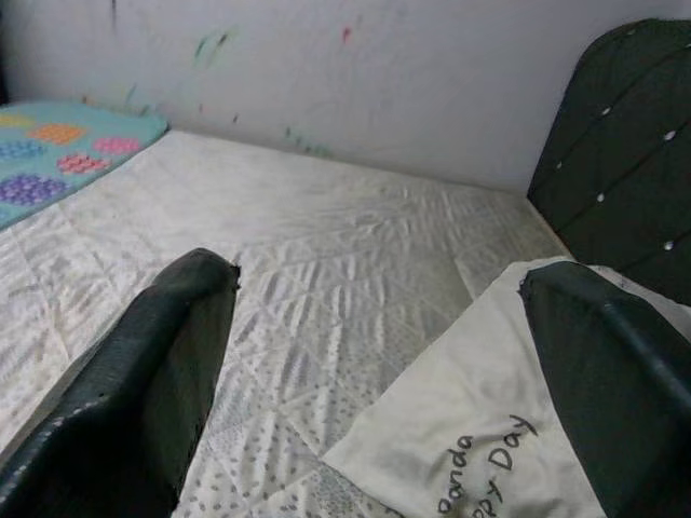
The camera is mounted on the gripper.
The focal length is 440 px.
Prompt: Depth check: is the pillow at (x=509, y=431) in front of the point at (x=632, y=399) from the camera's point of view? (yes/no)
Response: No.

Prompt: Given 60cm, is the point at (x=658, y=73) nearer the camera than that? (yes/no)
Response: No.

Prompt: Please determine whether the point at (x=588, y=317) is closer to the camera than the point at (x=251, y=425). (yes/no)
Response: Yes.

